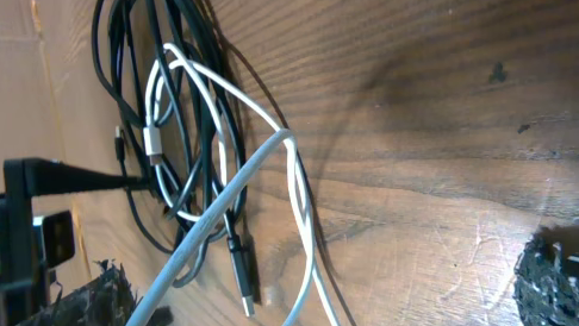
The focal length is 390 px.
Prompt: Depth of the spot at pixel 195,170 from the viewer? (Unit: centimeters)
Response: It's 22.9 cm away.

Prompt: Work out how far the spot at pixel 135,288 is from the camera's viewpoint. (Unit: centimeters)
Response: It's about 50.5 cm away.

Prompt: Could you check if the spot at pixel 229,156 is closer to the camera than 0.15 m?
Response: no

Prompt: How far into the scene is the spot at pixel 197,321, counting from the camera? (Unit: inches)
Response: It's roughly 12.6 in from the lens.

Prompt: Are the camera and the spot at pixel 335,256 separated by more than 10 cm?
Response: yes

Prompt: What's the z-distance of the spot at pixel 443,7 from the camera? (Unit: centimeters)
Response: 9.8 cm, roughly.

